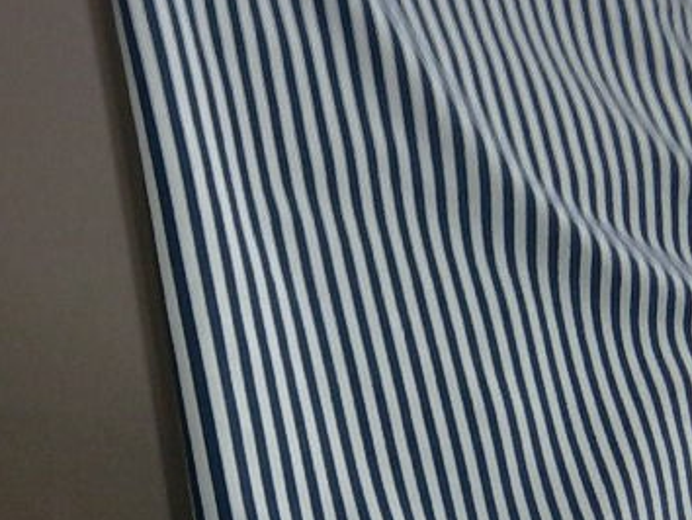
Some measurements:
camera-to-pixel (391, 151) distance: 28.3 cm
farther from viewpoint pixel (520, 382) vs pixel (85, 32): pixel (520, 382)
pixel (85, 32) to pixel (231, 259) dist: 7.1 cm
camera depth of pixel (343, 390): 25.5 cm
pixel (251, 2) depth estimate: 26.8 cm
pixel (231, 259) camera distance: 24.5 cm
